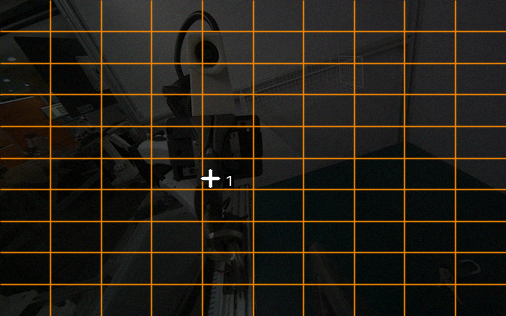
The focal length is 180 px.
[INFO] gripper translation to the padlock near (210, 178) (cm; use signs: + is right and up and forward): (-3, 4, 1)
